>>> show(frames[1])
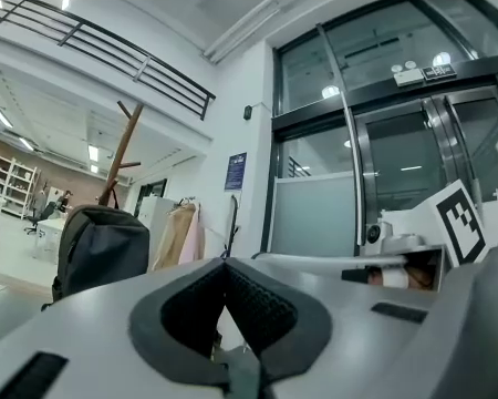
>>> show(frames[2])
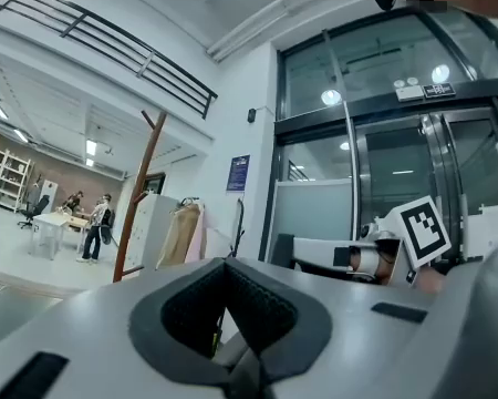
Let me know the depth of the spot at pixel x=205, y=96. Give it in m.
2.71 m

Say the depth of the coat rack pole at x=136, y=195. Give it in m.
0.55 m

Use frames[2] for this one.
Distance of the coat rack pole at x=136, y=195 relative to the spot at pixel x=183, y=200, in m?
1.49 m

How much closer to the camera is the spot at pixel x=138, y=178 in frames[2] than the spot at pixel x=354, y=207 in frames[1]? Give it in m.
0.87 m

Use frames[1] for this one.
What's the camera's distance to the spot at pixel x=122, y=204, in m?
5.62 m

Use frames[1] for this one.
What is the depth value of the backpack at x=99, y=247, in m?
0.36 m

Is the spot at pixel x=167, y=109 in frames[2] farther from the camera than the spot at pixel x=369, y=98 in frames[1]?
yes

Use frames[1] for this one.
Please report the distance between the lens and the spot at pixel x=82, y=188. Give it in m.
4.24 m

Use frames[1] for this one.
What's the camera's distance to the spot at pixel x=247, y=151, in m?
1.95 m

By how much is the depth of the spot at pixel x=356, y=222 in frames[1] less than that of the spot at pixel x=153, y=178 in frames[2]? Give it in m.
3.47 m

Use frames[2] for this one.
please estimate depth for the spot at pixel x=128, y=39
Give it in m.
1.45 m

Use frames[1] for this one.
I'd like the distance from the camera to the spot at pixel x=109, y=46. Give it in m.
1.33 m

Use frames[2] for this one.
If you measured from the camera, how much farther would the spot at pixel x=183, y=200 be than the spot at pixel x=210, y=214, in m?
0.42 m

